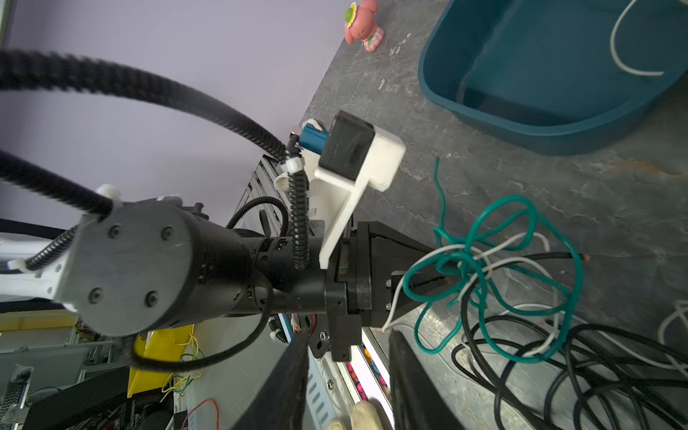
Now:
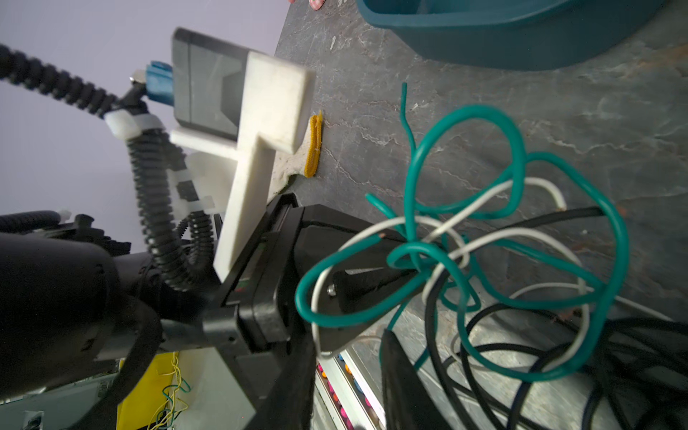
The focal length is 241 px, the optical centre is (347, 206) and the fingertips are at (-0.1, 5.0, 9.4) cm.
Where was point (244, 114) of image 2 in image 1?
[364, 167]
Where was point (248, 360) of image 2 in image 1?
[343, 318]
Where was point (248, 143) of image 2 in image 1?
[362, 184]
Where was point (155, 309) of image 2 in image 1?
[269, 281]
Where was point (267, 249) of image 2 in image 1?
[351, 249]
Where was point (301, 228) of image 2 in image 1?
[371, 238]
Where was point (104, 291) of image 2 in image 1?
[247, 264]
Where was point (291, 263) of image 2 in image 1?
[370, 261]
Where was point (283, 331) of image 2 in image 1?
[369, 303]
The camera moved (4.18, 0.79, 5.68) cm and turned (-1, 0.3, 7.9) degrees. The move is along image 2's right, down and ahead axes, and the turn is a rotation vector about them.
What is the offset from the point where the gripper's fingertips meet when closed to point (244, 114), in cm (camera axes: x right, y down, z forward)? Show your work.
In image 1: (364, 167)
Lens distortion: small
Corrected for the turn = (364, 167) rotated by (1, -0.3, -7.9) degrees = (357, 161)
Disparity in x = 357 - 244 = 113 px
Pixels from centre = 357 - 347 = 10 px
Depth = (focal length × move right - pixels from centre × move ahead) / disparity = (241 × 4.18 - 10 × 5.68) / 113 = (1007.38 - 56.8) / 113 = 950.58 / 113 = 8.4 cm
Right of the camera ≈ -3.6 cm
Down from the camera ≈ -3.0 cm
Offset = (right, down, depth) - fingertips = (-3.6, -3.0, 8.4) - (-0.1, 5.0, 9.4) = (-3.5, -8.0, -1.0) cm
Would closing now pinch that exact spot? no
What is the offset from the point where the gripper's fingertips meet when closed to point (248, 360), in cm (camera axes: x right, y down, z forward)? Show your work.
In image 1: (343, 318)
Lens distortion: small
Corrected for the turn = (343, 318) rotated by (1, -0.3, -7.9) degrees = (357, 313)
Disparity in x = 357 - 248 = 109 px
Pixels from centre = 357 - 347 = 10 px
Depth = (focal length × move right - pixels from centre × move ahead) / disparity = (241 × 4.18 - 10 × 5.68) / 109 = (1007.38 - 56.8) / 109 = 950.58 / 109 = 8.7 cm
Right of the camera ≈ -3.6 cm
Down from the camera ≈ 5.2 cm
Offset = (right, down, depth) - fingertips = (-3.6, 5.2, 8.7) - (-0.1, 5.0, 9.4) = (-3.5, 0.2, -0.7) cm
Would closing now pinch that exact spot? maybe
